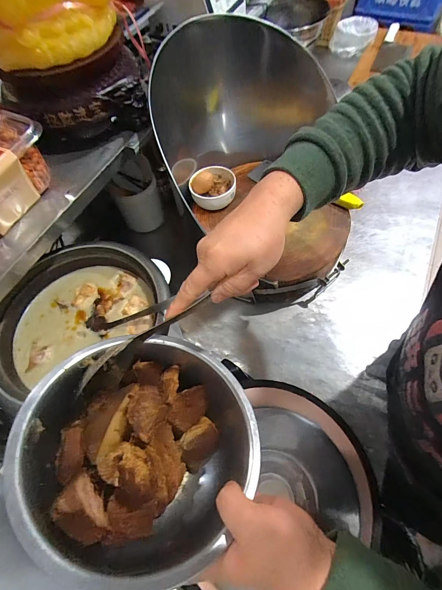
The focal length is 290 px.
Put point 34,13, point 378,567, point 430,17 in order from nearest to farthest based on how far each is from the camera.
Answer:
point 378,567, point 34,13, point 430,17

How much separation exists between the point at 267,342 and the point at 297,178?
0.402 m

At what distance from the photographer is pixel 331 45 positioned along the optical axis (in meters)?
1.173

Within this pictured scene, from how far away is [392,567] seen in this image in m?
0.237

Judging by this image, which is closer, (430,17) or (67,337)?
(67,337)

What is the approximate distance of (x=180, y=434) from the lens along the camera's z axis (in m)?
0.330

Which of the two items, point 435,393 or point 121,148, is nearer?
point 435,393

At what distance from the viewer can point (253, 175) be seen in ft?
2.522

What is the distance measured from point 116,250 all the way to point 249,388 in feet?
1.049

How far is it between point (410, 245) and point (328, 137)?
21.36 inches

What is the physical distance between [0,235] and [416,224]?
2.881ft

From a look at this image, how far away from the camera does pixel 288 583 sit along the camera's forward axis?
8.28 inches

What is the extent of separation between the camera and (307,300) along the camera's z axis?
66.7cm

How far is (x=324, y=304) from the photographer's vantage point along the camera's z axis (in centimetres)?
65.4

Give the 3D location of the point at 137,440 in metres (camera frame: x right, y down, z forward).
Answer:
(-0.082, 0.143, 0.285)

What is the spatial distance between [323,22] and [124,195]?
1.007 meters

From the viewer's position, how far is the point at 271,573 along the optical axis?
21.1 cm

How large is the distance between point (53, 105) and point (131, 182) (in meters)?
0.248

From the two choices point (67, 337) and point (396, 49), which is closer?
point (67, 337)

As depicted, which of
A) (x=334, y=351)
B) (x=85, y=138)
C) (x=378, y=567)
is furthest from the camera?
(x=334, y=351)

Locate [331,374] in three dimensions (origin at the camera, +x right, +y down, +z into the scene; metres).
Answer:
(0.221, 0.159, 0.585)

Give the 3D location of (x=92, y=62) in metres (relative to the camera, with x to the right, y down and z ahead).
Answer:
(-0.182, -0.326, 0.418)

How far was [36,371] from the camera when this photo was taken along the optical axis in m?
0.440
